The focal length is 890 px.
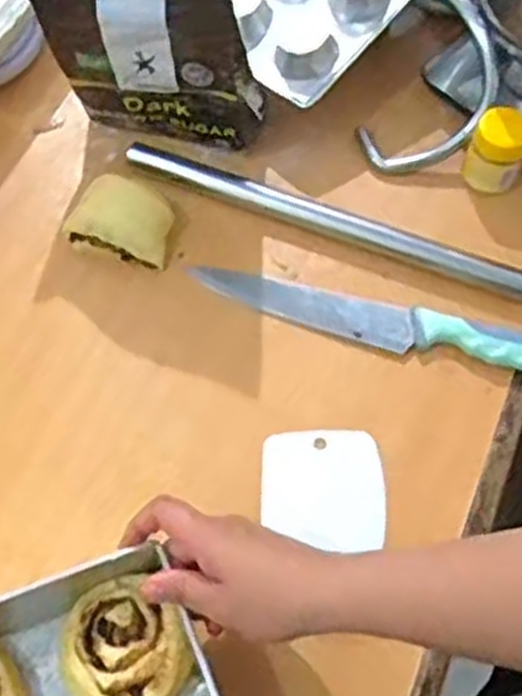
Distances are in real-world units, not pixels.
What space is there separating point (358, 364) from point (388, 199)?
0.163 meters

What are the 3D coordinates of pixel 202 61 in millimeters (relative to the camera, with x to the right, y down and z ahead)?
(-43, -212, 643)

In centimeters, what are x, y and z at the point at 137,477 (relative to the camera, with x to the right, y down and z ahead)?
(-8.9, 9.2, 63.9)

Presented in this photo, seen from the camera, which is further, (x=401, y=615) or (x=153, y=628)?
(x=153, y=628)

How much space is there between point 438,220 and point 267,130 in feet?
0.539

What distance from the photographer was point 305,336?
69.5 centimetres

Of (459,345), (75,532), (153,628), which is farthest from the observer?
(459,345)

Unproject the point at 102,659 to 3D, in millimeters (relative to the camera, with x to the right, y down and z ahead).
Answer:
(-97, 188, 550)

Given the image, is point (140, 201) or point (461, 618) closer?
point (461, 618)

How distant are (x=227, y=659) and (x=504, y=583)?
0.216 meters

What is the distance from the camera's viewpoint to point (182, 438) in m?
0.652

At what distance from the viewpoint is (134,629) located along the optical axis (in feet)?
1.822

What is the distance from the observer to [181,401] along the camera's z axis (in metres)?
0.658

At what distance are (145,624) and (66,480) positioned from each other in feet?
0.415

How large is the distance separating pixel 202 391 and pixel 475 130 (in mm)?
306

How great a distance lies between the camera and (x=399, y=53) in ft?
2.672

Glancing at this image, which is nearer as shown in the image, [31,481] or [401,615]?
[401,615]

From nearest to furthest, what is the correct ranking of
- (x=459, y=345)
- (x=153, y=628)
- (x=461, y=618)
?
(x=461, y=618)
(x=153, y=628)
(x=459, y=345)

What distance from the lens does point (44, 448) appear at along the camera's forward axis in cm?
64.0

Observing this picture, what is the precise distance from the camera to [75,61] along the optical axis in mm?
675

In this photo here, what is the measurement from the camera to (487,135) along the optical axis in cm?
70.5

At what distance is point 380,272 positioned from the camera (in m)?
0.714

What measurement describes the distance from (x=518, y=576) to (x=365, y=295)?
32.2 cm
